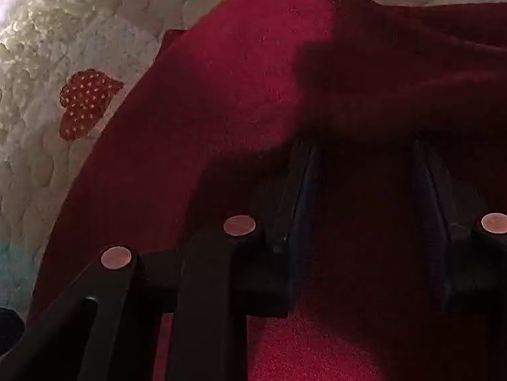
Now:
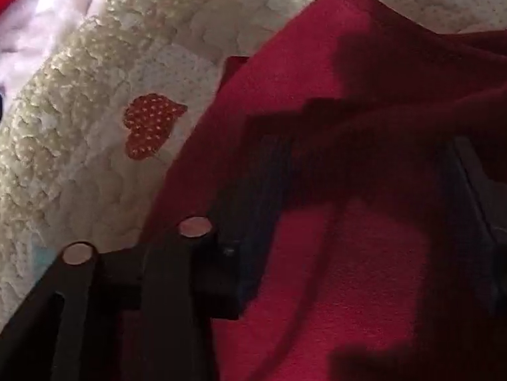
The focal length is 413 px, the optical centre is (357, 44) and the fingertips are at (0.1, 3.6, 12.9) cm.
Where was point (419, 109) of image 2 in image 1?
[376, 86]
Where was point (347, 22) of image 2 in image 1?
out of view
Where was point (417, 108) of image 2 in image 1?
[374, 86]
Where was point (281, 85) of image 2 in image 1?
[219, 60]
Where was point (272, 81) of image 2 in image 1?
[210, 55]
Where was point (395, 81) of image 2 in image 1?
[348, 54]
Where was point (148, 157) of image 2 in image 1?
[80, 137]
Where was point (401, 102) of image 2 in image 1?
[355, 78]
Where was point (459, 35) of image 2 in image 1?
[424, 9]
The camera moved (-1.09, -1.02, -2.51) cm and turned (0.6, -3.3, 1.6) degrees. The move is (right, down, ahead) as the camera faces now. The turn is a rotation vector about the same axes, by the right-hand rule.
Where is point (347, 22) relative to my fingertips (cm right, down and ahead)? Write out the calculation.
In image 1: out of view, so can't triangulate
Estimated depth ≈ 16.8 cm
Right of the camera = (x - centre x) * depth / focal length = (347 - 357) * 16.8 / 413 = -0.4 cm
Down from the camera = (y - centre y) * depth / focal length = (22 - 44) * 16.8 / 413 = -0.9 cm
From the fingertips = (right, down, depth) - fingertips = (-0.4, -0.9, 16.8) - (0.1, 3.6, 12.9) = (-0.5, -4.5, 3.9) cm
Is that point where the fingertips would close? no
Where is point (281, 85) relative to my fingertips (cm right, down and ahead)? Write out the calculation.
In image 1: (219, 60)
Lens distortion: too large to triangulate
Estimated depth ≈ 15.5 cm
Right of the camera = (x - centre x) * depth / focal length = (281 - 357) * 15.5 / 413 = -2.9 cm
Down from the camera = (y - centre y) * depth / focal length = (85 - 44) * 15.5 / 413 = 1.5 cm
From the fingertips = (right, down, depth) - fingertips = (-2.9, 1.5, 15.5) - (0.1, 3.6, 12.9) = (-3.0, -2.1, 2.6) cm
Is that point where the fingertips would close? no
